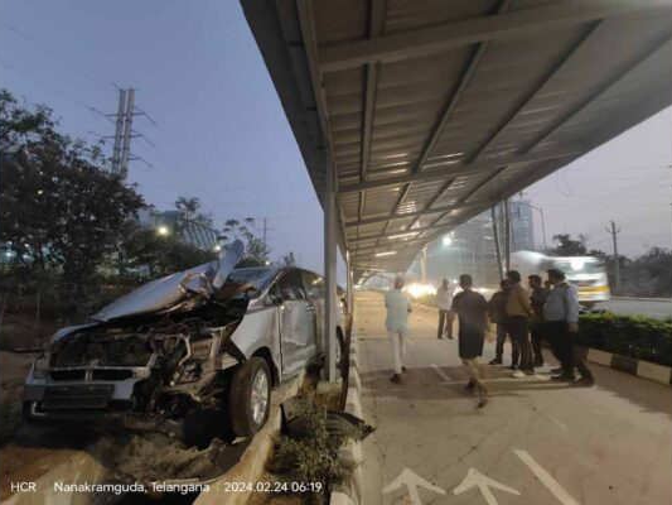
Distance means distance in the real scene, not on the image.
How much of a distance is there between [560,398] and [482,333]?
145cm

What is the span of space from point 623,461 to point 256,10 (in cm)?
536

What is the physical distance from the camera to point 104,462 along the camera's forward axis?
368 cm

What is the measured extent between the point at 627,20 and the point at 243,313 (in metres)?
5.19

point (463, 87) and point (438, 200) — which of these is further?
point (438, 200)

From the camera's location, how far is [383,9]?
12.5 ft

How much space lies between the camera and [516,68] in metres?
5.46

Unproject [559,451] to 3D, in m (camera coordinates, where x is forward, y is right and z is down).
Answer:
(4.31, 2.30, 2.05)

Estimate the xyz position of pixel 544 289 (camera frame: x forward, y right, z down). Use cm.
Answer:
(798, 397, 71)

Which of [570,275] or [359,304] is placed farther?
[359,304]

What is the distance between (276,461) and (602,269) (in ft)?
62.5

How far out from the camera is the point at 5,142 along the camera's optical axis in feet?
25.3

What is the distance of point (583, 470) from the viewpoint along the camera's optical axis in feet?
12.8

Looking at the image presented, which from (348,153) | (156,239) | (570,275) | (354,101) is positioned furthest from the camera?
(570,275)

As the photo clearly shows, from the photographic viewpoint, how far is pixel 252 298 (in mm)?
4576

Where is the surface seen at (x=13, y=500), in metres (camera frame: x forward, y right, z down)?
(2.82, -2.21, 1.69)

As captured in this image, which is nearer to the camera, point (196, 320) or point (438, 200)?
point (196, 320)

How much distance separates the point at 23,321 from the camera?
29.6 ft

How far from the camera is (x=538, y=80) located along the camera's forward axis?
586cm

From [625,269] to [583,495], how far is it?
22499 millimetres

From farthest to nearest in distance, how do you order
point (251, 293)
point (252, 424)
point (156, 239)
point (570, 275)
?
point (570, 275) > point (156, 239) > point (251, 293) > point (252, 424)

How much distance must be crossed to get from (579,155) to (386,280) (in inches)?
2463

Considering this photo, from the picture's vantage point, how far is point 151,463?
3.56 meters
